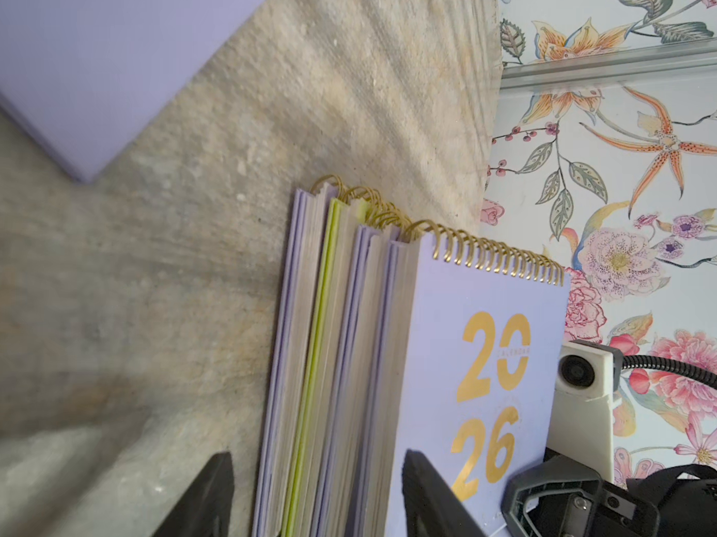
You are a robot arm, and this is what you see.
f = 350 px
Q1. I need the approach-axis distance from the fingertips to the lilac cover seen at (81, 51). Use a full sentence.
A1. Ignoring sideways offset, the lilac cover seen at (81, 51) is ahead of the fingertips along the approach axis by 21 millimetres.

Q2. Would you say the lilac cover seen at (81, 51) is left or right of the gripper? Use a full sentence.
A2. To grasp the lilac cover seen at (81, 51), the jaws have to slide left.

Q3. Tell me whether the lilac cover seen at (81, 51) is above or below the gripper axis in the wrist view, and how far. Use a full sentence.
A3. In the gripper frame, the lilac cover seen at (81, 51)'s up/down displacement from the approach line is 95 millimetres up.

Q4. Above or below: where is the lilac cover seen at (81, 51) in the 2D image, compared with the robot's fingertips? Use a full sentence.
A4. In the 2D image, the lilac cover seen at (81, 51) is above the robot's fingertips.

